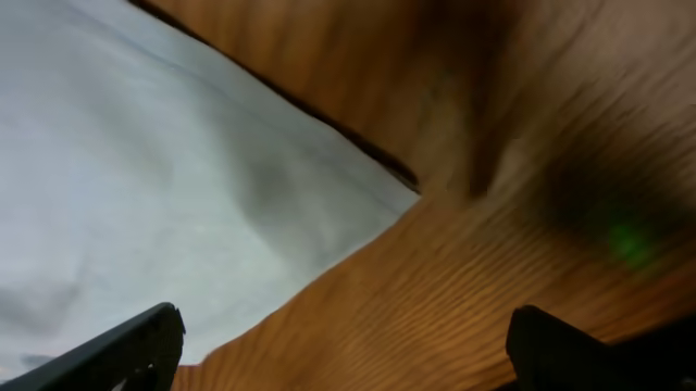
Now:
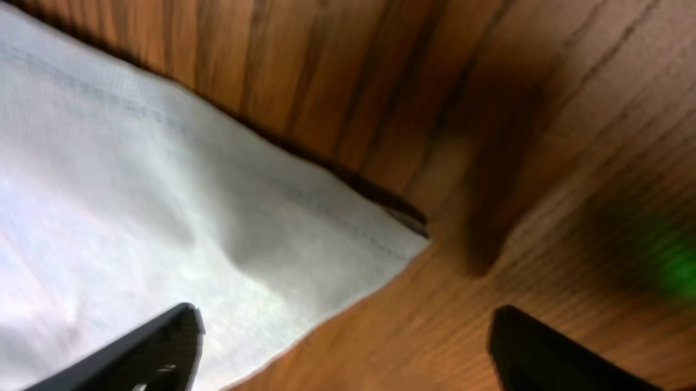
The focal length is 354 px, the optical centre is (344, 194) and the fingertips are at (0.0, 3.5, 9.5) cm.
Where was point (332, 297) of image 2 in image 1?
[329, 252]
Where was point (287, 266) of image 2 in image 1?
[290, 222]
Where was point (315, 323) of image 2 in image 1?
[311, 279]
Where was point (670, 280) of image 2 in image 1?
[609, 237]
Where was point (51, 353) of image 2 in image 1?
[49, 312]
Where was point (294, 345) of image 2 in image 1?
[287, 304]
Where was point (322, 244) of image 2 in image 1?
[325, 200]
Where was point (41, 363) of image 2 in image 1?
[36, 324]
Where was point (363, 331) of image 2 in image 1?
[352, 289]
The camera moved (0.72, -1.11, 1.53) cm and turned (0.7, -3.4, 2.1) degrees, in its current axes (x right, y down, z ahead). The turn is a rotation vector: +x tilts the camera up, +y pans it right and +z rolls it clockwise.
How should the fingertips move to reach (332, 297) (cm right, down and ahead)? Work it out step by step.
Same point in image 1: (329, 252)
Lens distortion: small
Corrected for the turn = (329, 252) rotated by (-0.7, 3.4, -2.1) degrees = (352, 257)
Parallax in y = 257 - 297 = -40 px
Pixels from centre = 257 - 194 = 63 px
Depth = (focal length * move down - pixels from centre * move ahead) / parallax = (354 * (-1.11) - 63 * 1.53) / (-40) = (-392.94 - 96.39) / (-40) = -489.33 / (-40) = 12.2 cm
Right of the camera = (x - centre x) * depth / focal length = (332 - 344) * 12.2 / 354 = -0.4 cm
Down from the camera = (y - centre y) * depth / focal length = (297 - 194) * 12.2 / 354 = 3.5 cm
From the fingertips = (right, down, depth) - fingertips = (-0.4, 3.5, 12.2) - (0.0, 3.5, 9.5) = (-0.4, 0.0, 2.7) cm
Between the fingers? no
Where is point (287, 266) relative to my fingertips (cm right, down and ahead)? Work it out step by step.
Same point in image 1: (290, 222)
Lens distortion: small
Corrected for the turn = (290, 222) rotated by (-0.7, 3.4, -2.1) degrees = (312, 228)
Parallax in y = 228 - 266 = -38 px
Pixels from centre = 228 - 194 = 34 px
Depth = (focal length * move down - pixels from centre * move ahead) / parallax = (354 * (-1.11) - 34 * 1.53) / (-38) = (-392.94 - 52.02) / (-38) = -444.96 / (-38) = 11.7 cm
Right of the camera = (x - centre x) * depth / focal length = (287 - 344) * 11.7 / 354 = -1.9 cm
Down from the camera = (y - centre y) * depth / focal length = (266 - 194) * 11.7 / 354 = 2.4 cm
From the fingertips = (right, down, depth) - fingertips = (-1.9, 2.4, 11.7) - (0.0, 3.5, 9.5) = (-1.9, -1.1, 2.2) cm
Between the fingers? no
